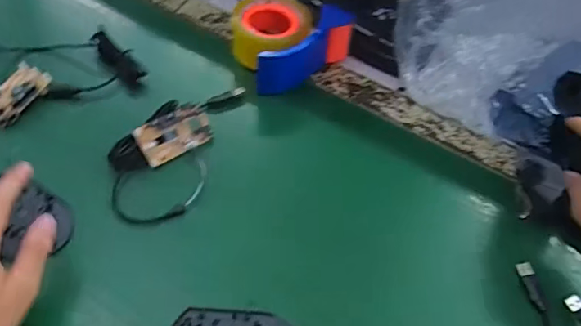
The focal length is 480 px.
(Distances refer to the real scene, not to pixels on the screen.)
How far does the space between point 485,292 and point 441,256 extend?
0.175 ft

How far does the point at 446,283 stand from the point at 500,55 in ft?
0.83

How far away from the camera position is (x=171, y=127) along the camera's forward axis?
0.53m

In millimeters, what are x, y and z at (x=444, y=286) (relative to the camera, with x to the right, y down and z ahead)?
(154, 123, 480)

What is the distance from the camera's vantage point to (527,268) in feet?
1.52

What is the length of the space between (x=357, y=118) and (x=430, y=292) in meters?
0.22

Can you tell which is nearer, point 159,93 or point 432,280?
point 432,280

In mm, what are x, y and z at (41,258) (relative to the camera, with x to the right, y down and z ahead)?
(-202, 78, 393)

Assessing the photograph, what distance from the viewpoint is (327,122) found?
1.910 feet

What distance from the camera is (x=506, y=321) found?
440 millimetres

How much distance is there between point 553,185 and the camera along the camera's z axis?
0.54m

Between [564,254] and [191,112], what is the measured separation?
0.42 m

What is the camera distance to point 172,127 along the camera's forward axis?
1.739 ft

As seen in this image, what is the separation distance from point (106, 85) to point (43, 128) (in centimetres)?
9.0

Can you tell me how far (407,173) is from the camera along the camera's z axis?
1.772 ft

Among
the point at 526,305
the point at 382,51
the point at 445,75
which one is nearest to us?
the point at 526,305

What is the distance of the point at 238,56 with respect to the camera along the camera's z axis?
2.024 ft

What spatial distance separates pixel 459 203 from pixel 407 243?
2.85 inches

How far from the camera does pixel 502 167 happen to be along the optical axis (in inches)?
21.82

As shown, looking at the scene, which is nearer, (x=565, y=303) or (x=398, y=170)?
(x=565, y=303)

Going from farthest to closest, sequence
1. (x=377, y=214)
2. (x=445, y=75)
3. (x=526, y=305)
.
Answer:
(x=445, y=75) → (x=377, y=214) → (x=526, y=305)

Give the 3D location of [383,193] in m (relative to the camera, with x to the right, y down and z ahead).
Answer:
(0.103, 0.034, 0.535)

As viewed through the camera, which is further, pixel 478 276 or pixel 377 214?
pixel 377 214
